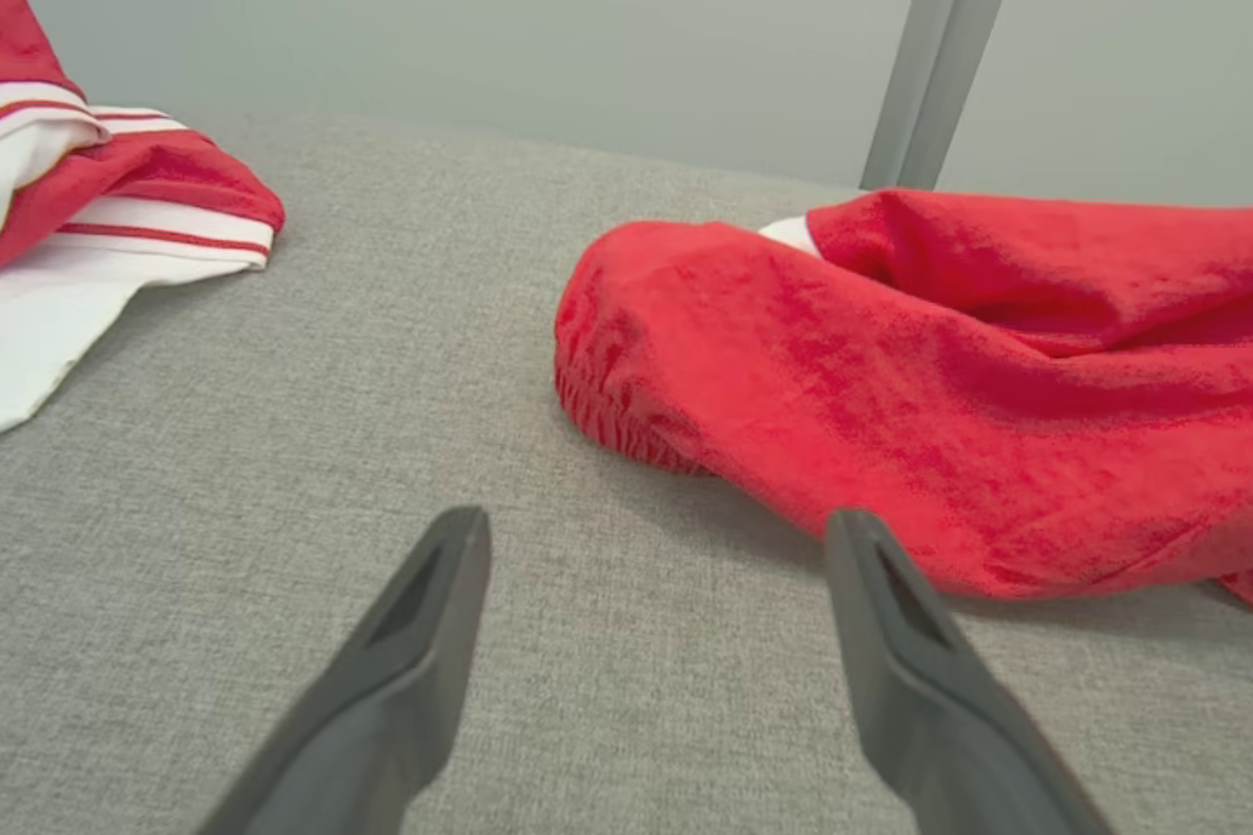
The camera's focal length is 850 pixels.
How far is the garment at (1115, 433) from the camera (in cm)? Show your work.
Actual size ≈ 9.1 cm
Edge pixels: (1111, 593), (1121, 205)
Size in pixels = √((1121 − 1111)² + (593 − 205)²) = 388 px
Depth = focal length × actual size ÷ size in pixels = 850 × 9.1 ÷ 388 = 19.9 cm
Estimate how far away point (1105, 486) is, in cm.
18.7
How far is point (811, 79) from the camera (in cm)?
68.3
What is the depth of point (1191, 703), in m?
0.190
